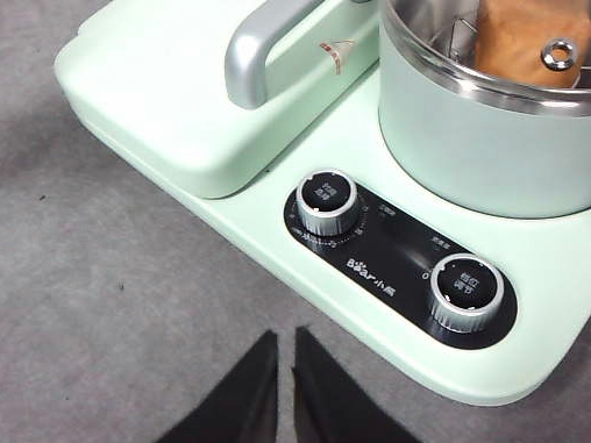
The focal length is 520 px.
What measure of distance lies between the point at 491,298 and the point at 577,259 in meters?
0.06

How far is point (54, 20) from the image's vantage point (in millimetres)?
520

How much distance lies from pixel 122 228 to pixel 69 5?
0.29 metres

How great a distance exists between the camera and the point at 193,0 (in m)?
0.36

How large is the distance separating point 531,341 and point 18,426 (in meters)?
0.29

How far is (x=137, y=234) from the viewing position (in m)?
0.37

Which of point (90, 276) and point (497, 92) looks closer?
point (497, 92)

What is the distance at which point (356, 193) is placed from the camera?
281 mm

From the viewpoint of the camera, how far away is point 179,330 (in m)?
0.33

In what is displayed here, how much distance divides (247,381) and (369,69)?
0.970ft

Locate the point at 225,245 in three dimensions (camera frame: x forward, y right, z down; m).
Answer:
(0.360, -0.049, 0.017)

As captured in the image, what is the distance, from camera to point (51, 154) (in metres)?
0.42

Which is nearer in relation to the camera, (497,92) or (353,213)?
(497,92)

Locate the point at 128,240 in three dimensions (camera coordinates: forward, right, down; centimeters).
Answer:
(37.2, -11.9, 1.3)

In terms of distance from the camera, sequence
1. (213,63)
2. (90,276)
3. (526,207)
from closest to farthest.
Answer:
(526,207) < (213,63) < (90,276)

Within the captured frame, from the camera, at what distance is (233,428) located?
0.261 ft

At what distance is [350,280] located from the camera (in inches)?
10.88

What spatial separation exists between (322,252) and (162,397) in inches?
5.12

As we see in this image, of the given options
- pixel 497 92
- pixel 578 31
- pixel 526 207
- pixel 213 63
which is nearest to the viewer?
pixel 497 92

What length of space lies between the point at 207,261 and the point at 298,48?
150mm

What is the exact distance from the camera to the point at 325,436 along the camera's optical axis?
0.261 ft

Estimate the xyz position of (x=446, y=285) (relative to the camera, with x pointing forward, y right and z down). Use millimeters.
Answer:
(250, 71, 30)

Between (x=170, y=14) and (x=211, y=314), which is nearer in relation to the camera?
(x=211, y=314)
